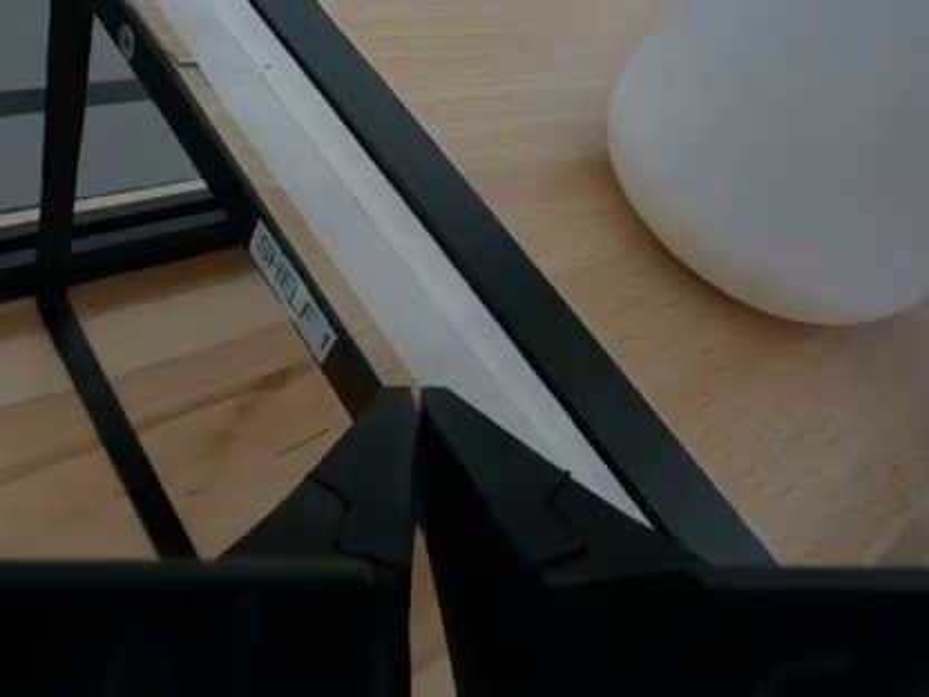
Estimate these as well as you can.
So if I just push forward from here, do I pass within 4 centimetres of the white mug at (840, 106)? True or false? false
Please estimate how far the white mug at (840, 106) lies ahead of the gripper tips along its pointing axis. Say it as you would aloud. five centimetres
